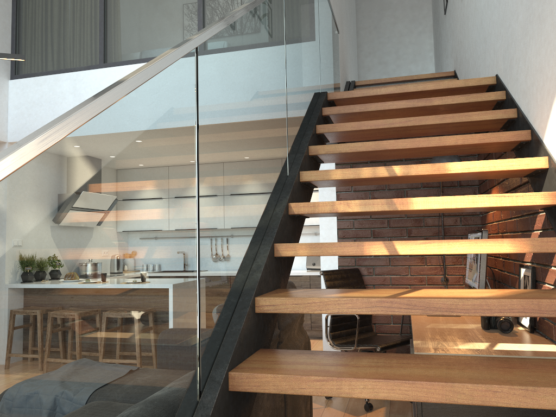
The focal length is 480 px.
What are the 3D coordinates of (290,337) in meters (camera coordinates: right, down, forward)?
(0.07, 0.71, 2.66)

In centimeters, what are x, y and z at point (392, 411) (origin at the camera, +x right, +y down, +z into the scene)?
(82, 146, 345)

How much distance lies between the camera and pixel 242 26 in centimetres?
170

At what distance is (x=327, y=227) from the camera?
4348mm

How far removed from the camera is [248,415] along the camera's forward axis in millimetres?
1463

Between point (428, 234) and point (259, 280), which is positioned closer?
point (259, 280)

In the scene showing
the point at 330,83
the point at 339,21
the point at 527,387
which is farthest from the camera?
the point at 339,21

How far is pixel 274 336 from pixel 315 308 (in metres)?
0.77

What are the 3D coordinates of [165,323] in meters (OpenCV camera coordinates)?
(-0.25, 0.26, 1.07)

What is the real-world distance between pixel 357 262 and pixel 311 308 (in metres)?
2.81

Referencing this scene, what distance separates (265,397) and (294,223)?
0.76 metres

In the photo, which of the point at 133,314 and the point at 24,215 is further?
the point at 133,314

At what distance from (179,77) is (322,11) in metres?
2.75

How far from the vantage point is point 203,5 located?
4863 millimetres

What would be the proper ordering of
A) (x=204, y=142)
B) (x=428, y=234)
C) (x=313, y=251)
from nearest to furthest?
(x=204, y=142)
(x=313, y=251)
(x=428, y=234)

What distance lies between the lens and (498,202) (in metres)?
1.87

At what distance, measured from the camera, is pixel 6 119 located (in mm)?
5303

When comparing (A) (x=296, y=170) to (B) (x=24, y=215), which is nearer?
(B) (x=24, y=215)

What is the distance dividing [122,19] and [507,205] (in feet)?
14.9

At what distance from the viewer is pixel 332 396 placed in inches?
48.8

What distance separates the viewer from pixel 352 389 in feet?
4.03

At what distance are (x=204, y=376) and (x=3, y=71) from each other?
529 centimetres

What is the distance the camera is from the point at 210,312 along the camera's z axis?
1.32m
